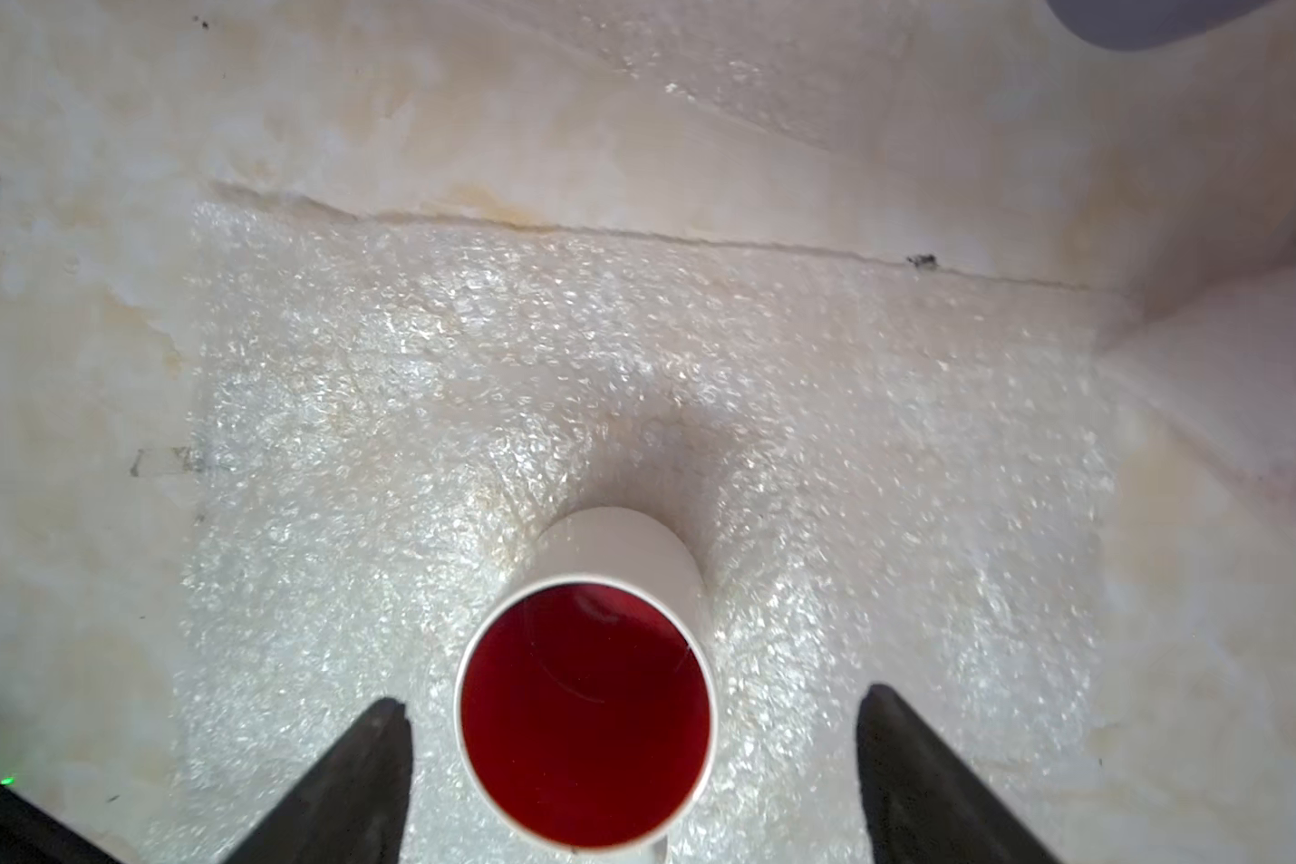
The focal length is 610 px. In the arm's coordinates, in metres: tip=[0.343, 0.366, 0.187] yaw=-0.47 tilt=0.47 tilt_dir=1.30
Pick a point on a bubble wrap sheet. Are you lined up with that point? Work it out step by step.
Bubble wrap sheet: at (857, 422)
Going straight down, the gripper lands at: (678, 512)
Offset right in the picture ≈ 0.074 m
Offset up in the picture ≈ 0.037 m
Picture right, in the arm's axes = (cos(yaw), sin(yaw)) = (cos(-0.47), sin(-0.47)) = (0.892, -0.453)
Picture up, in the arm's axes = (-sin(yaw), cos(yaw)) = (0.453, 0.892)
Move = offset right * picture right + offset up * picture up = 0.074 * (0.892, -0.453) + 0.037 * (0.453, 0.892) = (0.083, -0.001) m
Goal = tip + move = (0.343, 0.366) + (0.083, -0.001) = (0.426, 0.365) m
Length of the move = sqrt(0.083^2 + (-0.001)^2) = 0.083 m
Lined up (within 0.02 m)? 0.083 >= 0.02, so no
